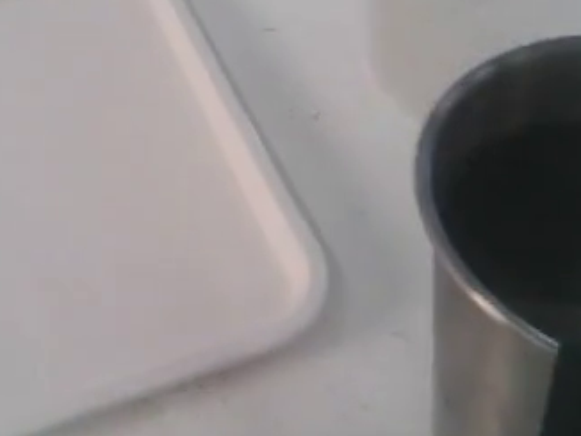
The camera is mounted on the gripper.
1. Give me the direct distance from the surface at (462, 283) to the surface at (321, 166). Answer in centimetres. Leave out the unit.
17.3
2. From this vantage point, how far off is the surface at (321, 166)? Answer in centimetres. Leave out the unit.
34.3
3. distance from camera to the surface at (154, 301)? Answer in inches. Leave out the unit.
11.9
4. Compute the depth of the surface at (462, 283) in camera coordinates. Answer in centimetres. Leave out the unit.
17.4
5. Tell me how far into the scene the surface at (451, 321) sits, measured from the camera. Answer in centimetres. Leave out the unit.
19.4
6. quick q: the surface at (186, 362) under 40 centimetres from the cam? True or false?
True
